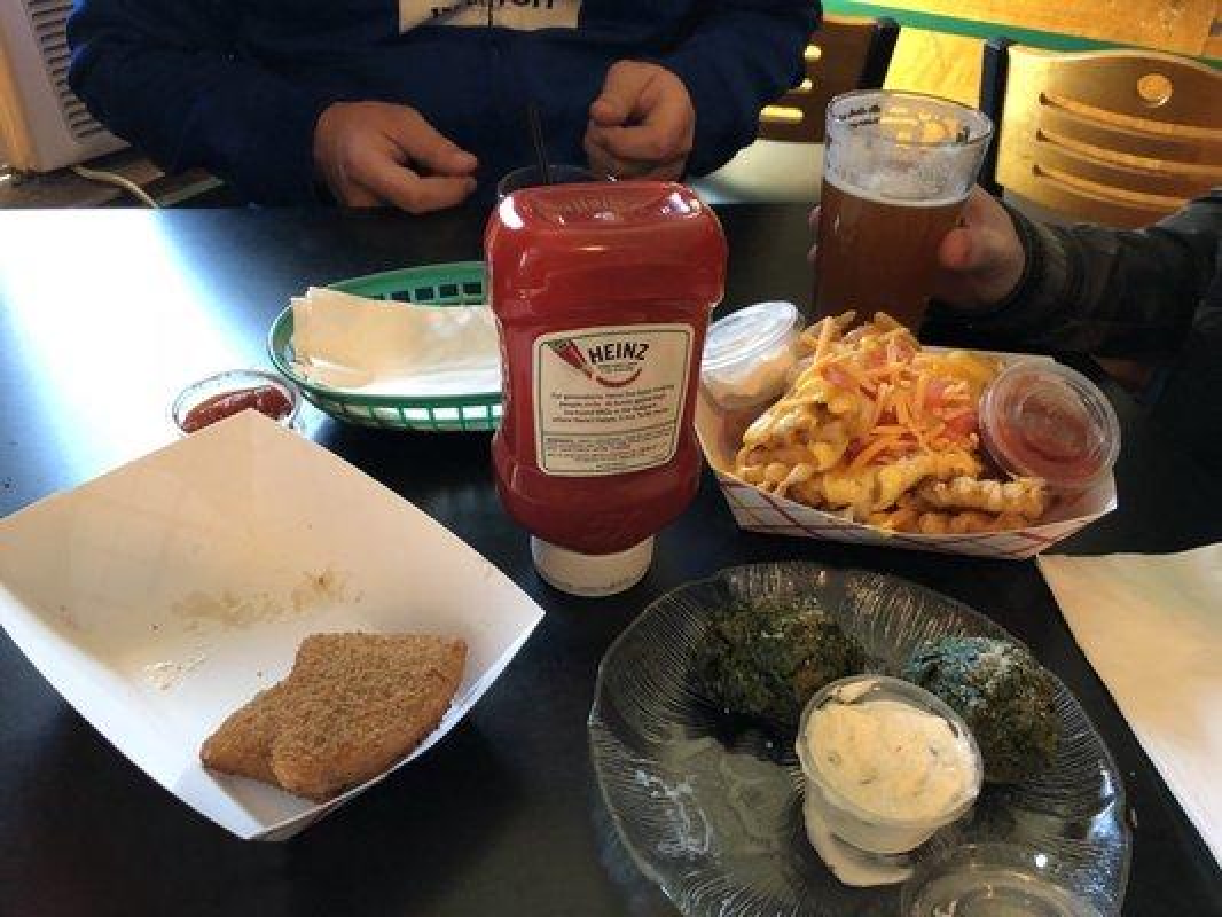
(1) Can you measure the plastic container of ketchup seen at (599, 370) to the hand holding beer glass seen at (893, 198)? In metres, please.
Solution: approx. 0.28 m
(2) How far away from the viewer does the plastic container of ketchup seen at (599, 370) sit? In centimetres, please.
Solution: approx. 59 cm
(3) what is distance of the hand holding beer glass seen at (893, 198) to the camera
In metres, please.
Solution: approx. 0.80 m
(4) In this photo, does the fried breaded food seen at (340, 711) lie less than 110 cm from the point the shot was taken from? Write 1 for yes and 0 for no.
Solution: 1
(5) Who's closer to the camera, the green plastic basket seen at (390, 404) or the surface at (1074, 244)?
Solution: the green plastic basket seen at (390, 404)
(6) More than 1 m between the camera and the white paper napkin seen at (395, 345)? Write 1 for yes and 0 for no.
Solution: 0
